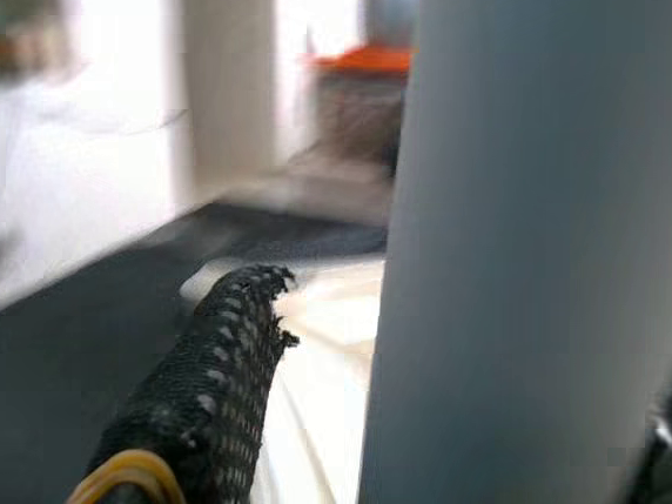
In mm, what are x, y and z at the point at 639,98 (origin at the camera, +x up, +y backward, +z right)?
(17, -51, 33)

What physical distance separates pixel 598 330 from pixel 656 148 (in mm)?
23

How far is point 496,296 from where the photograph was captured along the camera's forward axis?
6.1cm

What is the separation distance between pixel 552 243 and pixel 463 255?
1.1 cm

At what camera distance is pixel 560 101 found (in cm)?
5.2

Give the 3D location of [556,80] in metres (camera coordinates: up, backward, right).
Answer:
(0.019, -0.051, 0.024)

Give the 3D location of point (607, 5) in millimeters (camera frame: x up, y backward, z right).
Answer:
(25, -47, 27)

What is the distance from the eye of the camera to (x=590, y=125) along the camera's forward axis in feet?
0.171

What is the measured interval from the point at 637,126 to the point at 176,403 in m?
0.065

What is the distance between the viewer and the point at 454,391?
0.062m

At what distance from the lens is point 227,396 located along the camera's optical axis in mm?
64

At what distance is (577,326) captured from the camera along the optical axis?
0.060m

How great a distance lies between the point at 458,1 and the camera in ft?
0.178

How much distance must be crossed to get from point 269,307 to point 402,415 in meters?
0.033

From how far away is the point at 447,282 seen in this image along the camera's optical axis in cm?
6.3

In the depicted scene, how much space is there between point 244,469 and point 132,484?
0.015 meters

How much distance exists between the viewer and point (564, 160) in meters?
0.054
